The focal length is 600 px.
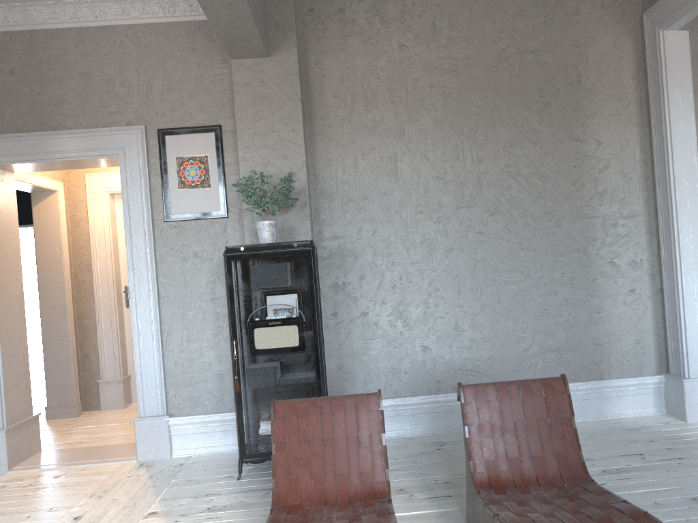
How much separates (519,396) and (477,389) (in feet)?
0.63

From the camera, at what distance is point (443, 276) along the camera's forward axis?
4462mm

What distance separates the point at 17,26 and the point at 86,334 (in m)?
3.03

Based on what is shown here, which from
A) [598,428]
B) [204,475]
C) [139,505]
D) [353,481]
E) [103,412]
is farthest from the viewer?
[103,412]

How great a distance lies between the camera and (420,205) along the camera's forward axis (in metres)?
4.46

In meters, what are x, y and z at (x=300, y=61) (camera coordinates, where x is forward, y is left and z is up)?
(4.42, 0.55, 1.46)

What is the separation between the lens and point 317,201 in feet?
14.5

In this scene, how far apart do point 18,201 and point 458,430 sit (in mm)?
7675

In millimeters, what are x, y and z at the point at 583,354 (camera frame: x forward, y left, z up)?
(4512, -1560, -695)

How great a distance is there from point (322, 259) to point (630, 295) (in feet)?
7.61

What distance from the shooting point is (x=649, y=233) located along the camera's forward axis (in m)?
4.54

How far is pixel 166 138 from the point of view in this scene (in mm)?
4365

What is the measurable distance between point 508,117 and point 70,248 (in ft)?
14.7

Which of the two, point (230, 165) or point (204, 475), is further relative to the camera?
point (230, 165)

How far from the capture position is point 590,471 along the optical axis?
3.47 meters

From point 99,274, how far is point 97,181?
3.10 ft

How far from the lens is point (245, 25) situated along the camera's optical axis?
11.9 feet

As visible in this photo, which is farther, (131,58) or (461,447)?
(131,58)

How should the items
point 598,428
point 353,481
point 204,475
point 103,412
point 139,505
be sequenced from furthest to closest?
1. point 103,412
2. point 598,428
3. point 204,475
4. point 139,505
5. point 353,481

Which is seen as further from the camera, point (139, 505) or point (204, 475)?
point (204, 475)

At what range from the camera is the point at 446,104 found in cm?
447

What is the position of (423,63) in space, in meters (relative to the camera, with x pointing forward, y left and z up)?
(4.46, -0.36, 1.46)

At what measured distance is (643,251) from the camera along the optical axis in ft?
14.9
